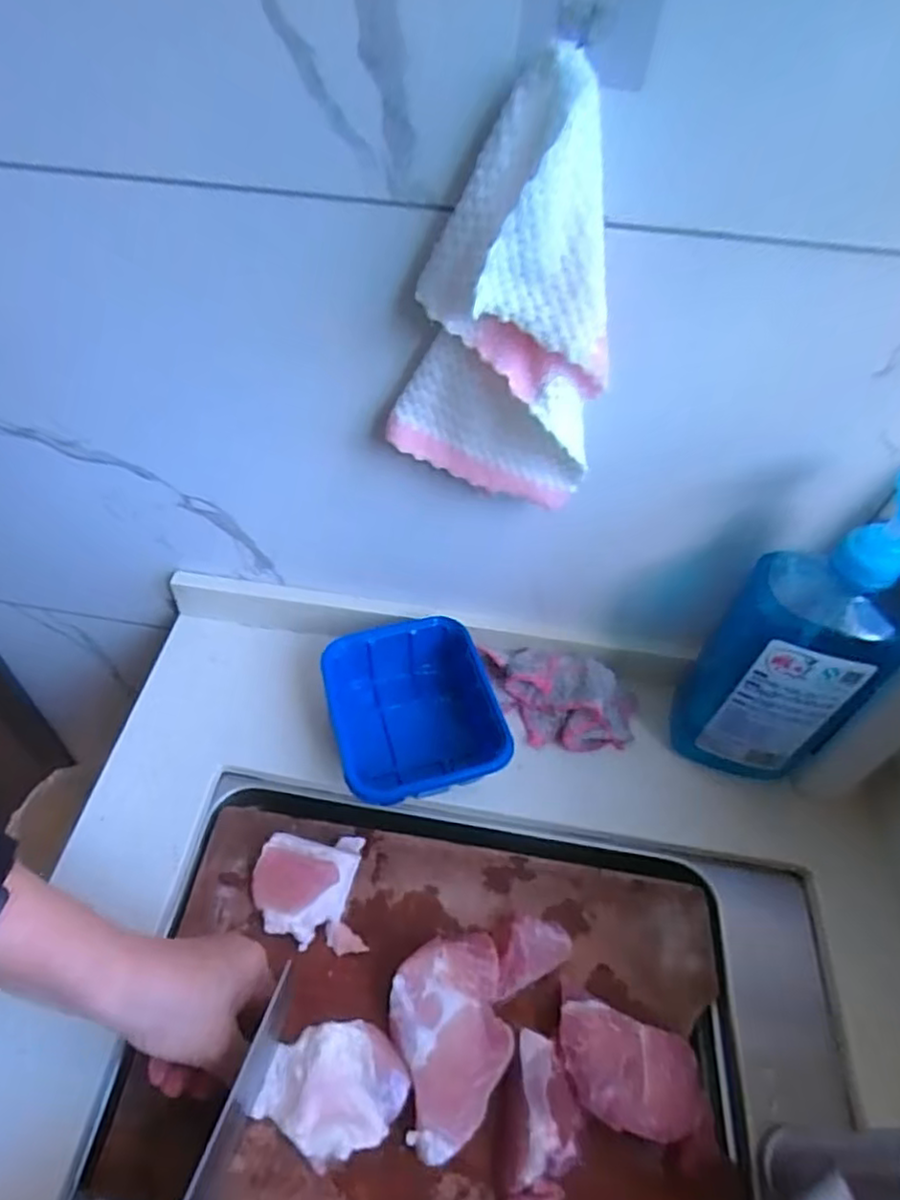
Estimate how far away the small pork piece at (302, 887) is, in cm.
47.9
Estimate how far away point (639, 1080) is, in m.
0.404
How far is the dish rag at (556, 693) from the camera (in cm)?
55.6
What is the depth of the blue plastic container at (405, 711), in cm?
53.6
